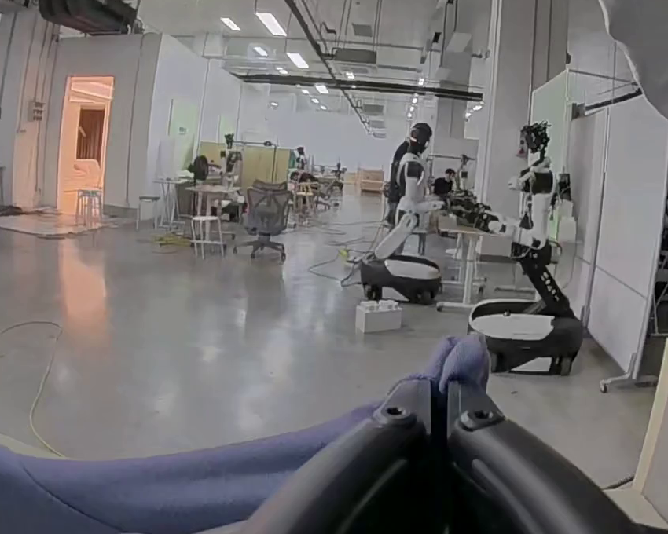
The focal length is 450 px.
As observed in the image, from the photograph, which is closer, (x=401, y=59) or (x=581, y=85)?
(x=581, y=85)

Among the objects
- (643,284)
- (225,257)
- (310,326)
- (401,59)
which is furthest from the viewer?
(401,59)

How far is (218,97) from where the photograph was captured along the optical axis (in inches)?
278.19

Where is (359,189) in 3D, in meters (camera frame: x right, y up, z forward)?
(0.363, 1.133, 6.514)

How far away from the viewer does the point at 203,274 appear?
14.792ft

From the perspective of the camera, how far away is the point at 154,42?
618.4 centimetres

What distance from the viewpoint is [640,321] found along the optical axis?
2.115 meters

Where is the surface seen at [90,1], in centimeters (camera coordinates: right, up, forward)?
(-380.7, 356.3, 523.7)

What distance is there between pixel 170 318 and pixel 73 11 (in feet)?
17.015

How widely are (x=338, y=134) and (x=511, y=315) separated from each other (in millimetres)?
4925

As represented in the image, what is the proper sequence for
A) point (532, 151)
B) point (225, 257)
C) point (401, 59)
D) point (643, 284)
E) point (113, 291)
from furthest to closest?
point (401, 59)
point (225, 257)
point (113, 291)
point (532, 151)
point (643, 284)

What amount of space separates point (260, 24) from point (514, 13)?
169.97 inches

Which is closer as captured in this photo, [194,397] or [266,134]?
[194,397]

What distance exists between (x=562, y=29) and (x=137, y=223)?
21.862 feet

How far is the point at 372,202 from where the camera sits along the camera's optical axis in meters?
6.477

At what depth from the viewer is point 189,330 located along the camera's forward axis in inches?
124.99

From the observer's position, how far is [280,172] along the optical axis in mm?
6476

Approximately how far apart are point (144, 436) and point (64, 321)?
5.339 ft

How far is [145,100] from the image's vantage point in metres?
6.336

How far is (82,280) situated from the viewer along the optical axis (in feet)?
13.011

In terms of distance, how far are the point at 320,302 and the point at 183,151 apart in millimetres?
4582

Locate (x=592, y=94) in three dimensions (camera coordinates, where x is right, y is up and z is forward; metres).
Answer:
(3.759, 2.517, 5.448)
